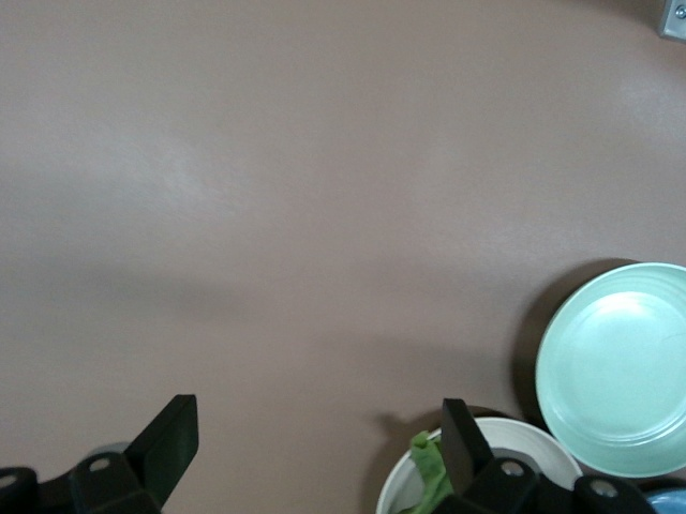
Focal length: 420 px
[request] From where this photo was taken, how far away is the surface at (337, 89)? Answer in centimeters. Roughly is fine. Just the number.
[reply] 36
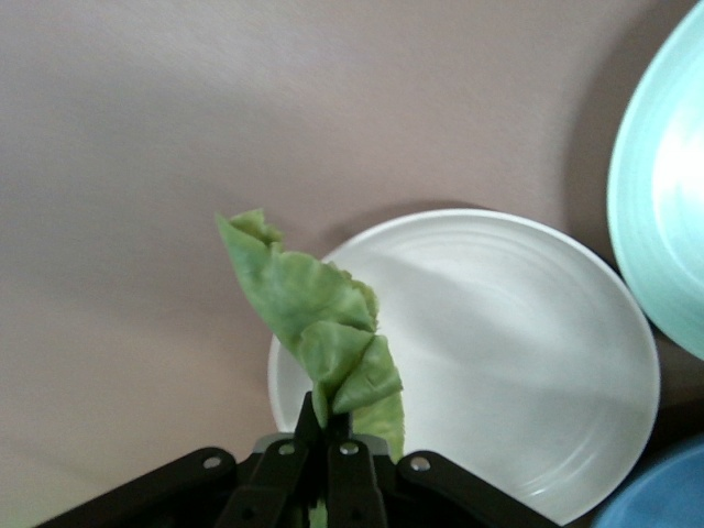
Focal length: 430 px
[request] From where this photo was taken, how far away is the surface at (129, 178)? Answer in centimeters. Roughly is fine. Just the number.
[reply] 24
